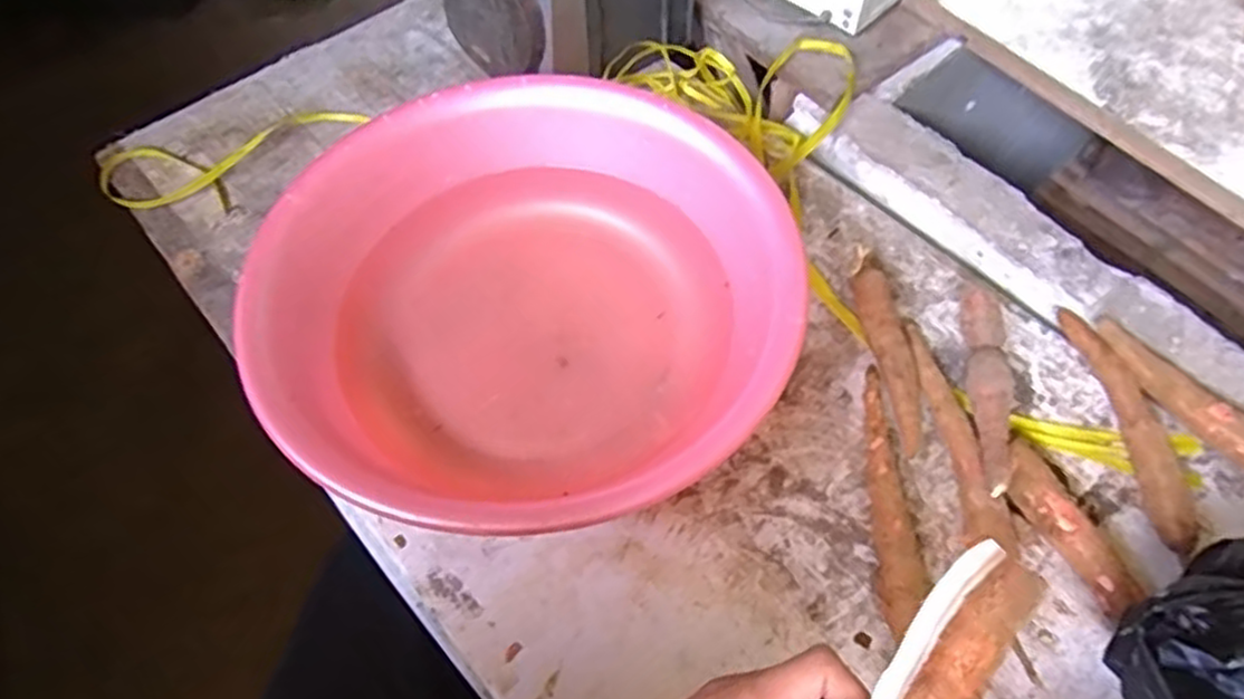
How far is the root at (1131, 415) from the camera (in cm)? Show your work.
Opposite edges: (1071, 311), (1185, 555)
Physical span ≈ 21.7 cm
Span in pixels = √((1185 - 1071)² + (555 - 311)²) = 269 px
Focal length ≈ 790 px
Distance from the camera = focal length · physical span / span in pixels = 790 · 21.7 / 269 = 63.7 cm
